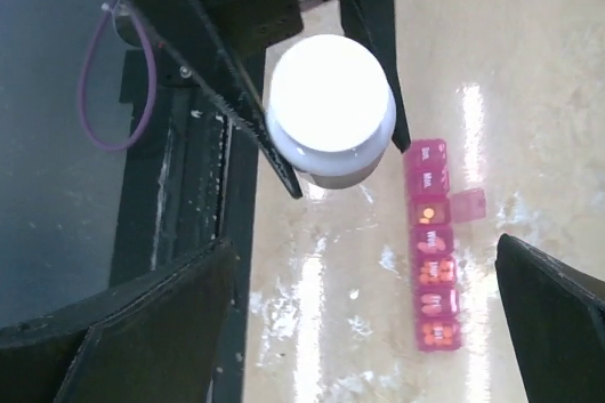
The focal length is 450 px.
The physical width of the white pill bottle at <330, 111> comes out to 4.8 centimeters.
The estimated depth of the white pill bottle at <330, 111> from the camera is 14.5 centimeters.
